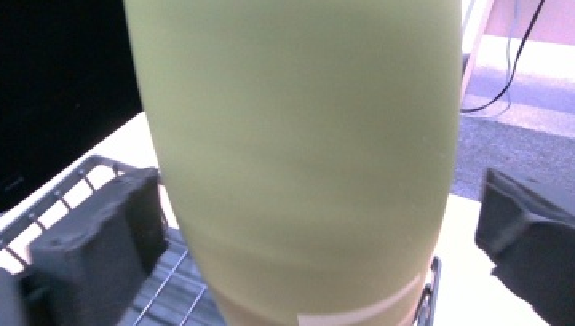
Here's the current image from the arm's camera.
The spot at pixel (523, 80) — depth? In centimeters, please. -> 160.2 centimeters
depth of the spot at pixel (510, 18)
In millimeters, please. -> 1186 millimeters
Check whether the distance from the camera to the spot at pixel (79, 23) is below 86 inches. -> Yes
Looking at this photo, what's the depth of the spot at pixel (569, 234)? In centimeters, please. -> 6.6 centimeters
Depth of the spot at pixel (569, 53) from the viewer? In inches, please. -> 58.0 inches
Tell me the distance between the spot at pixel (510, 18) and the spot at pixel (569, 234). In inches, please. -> 56.3 inches
